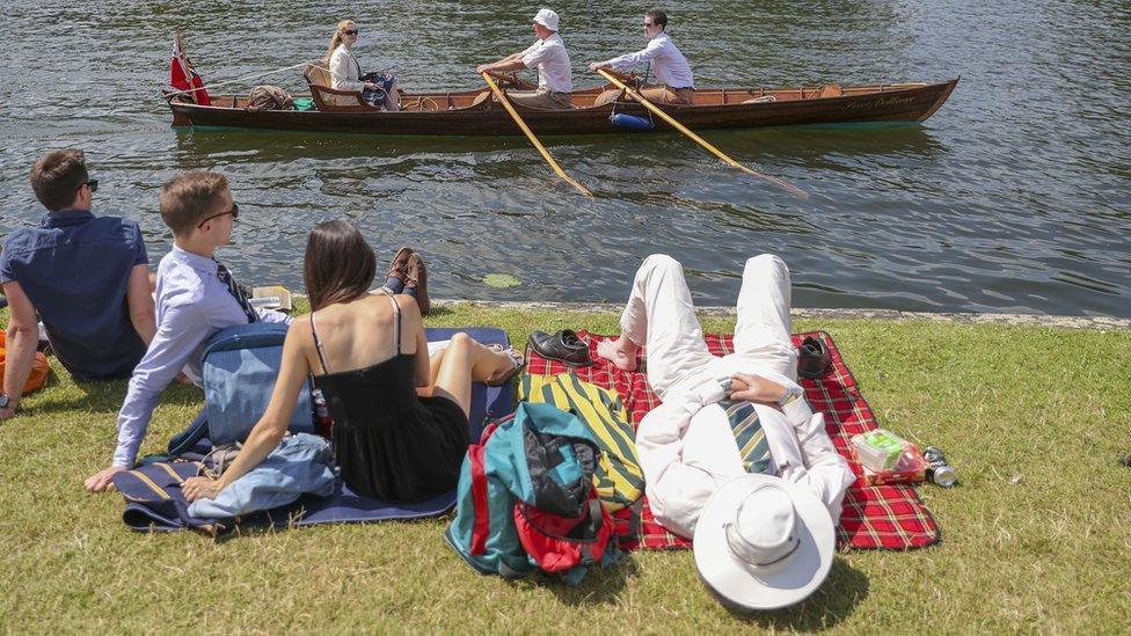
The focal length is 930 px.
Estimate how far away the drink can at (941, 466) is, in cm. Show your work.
Edge pixels: (935, 446), (944, 487)
Actual size across the view: about 21.9 cm
Size in pixels = sqrt((944 - 935)^2 + (487 - 446)^2) = 42 px
Distance = focal length * actual size / size in pixels = 930 * 21.9 / 42 = 484.9 cm
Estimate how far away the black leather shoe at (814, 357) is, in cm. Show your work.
Edge pixels: (814, 337), (814, 379)
Actual size across the view: about 27.4 cm
Size in pixels = 379 - 337 = 42 px
Distance = focal length * actual size / size in pixels = 930 * 27.4 / 42 = 606.7 cm
